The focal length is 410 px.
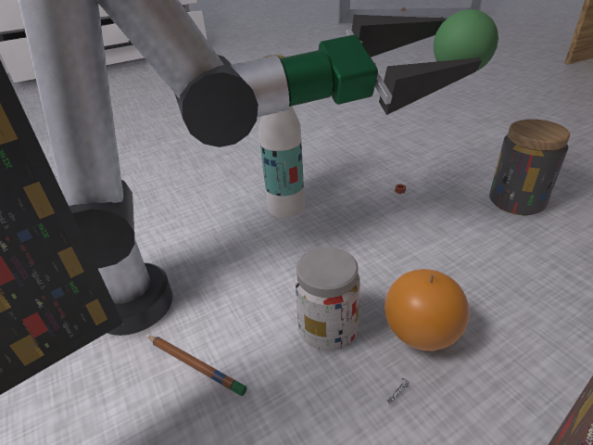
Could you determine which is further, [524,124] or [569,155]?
[569,155]

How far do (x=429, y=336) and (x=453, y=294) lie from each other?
1.88 inches

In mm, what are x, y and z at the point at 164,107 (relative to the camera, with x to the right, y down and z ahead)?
(-338, -295, 1058)

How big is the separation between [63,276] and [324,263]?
22.8cm

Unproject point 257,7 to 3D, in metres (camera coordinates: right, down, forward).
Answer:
(-0.202, -1.101, 2.122)

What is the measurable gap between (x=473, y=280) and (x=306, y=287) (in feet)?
0.793

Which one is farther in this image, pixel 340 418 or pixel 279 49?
pixel 279 49

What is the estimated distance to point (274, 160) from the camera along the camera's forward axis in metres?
0.586

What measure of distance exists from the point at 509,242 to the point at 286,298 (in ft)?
1.041

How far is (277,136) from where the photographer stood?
562mm

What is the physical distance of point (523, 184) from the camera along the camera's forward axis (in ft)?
1.907

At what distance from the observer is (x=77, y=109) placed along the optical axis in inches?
13.48

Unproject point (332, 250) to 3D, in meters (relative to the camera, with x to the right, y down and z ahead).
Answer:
(0.037, 0.029, 0.427)

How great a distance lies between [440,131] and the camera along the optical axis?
2.812 feet

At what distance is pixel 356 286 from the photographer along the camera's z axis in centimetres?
40.9

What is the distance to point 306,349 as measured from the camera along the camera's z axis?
44.7cm

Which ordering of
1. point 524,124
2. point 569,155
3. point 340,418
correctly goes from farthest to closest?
point 569,155, point 524,124, point 340,418

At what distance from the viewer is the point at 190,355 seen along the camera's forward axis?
43.8 centimetres

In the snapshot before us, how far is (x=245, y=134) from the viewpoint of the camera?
403mm

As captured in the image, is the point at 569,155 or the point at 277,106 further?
the point at 569,155

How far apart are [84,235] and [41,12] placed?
0.626 ft

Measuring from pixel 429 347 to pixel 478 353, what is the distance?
2.57 inches

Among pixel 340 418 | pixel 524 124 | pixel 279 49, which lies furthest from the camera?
pixel 279 49
